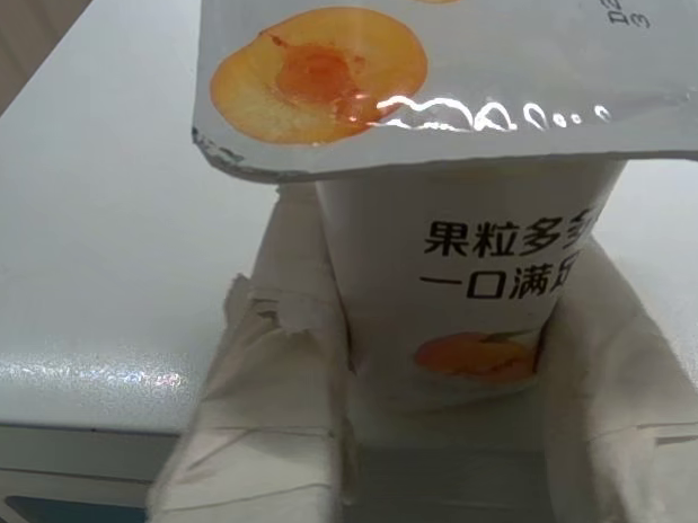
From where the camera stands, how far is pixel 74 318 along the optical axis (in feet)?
0.527

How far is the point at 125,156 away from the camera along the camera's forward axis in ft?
0.653

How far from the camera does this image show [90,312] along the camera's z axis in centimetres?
16.1

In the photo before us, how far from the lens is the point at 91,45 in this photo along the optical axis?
0.247m

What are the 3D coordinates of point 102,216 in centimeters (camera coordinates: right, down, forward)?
(-6.1, -1.1, 18.3)

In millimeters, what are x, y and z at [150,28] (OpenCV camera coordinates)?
(-66, -78, 249)

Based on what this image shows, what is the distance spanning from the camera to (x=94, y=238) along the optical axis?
7.00 inches

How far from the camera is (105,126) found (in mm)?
211

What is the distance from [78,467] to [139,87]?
118 mm

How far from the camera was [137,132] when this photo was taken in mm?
206

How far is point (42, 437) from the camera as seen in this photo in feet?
0.479

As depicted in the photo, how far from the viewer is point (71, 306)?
163 millimetres

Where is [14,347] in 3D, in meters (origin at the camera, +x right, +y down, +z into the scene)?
(-0.071, 0.018, 0.158)

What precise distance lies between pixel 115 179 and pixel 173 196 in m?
0.020

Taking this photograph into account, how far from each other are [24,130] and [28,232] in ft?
0.159

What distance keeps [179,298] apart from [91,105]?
9.1 centimetres
